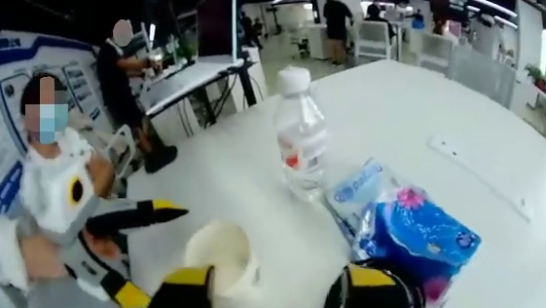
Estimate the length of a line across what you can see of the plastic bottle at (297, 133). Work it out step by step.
Physical span: about 5.5 cm
Edges: (278, 137), (326, 129)
Apparent span = sqrt((326 - 278)^2 + (137 - 129)^2) = 49 px
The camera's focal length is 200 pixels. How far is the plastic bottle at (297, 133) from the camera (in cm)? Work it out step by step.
Depth = focal length * physical span / apparent span = 200 * 5.5 / 49 = 22.4 cm
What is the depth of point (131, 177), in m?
0.457
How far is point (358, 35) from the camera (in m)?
2.106
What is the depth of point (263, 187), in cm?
33.1
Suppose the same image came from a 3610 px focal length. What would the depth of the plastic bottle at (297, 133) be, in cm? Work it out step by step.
Depth = focal length * physical span / apparent span = 3610 * 5.5 / 49 = 405.2 cm
